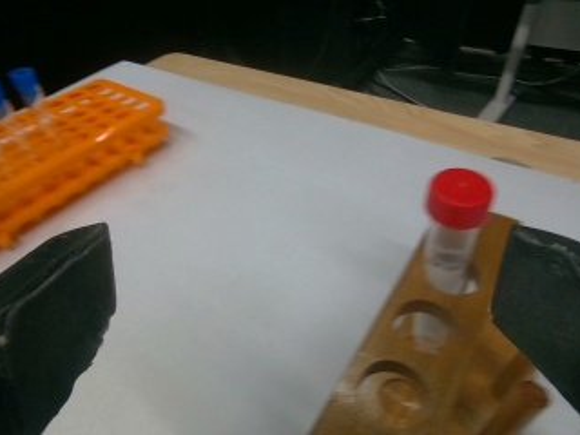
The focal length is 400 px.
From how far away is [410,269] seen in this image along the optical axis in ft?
0.555

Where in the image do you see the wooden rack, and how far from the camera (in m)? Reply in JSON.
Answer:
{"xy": [414, 361], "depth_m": 0.139}

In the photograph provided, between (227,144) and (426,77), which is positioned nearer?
(227,144)

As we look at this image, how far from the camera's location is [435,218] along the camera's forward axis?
13.9cm

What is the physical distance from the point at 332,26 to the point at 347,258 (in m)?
1.416

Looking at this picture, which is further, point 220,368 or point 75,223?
point 75,223

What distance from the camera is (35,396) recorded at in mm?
59

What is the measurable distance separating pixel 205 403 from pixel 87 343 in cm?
16.2

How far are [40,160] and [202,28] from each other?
146.9cm

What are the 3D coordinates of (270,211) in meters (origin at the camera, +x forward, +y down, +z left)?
(0.327, -0.005, 0.016)

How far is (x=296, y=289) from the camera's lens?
0.880 feet

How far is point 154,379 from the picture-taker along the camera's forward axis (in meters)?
0.226

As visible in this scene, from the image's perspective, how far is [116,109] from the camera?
37.7cm

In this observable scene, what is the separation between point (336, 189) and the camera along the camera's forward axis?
341 millimetres

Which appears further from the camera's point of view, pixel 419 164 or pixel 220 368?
pixel 419 164

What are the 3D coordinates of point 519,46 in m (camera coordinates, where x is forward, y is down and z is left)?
(1.427, -0.600, -0.799)

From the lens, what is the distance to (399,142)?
38.8 centimetres

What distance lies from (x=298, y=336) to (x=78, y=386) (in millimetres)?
134
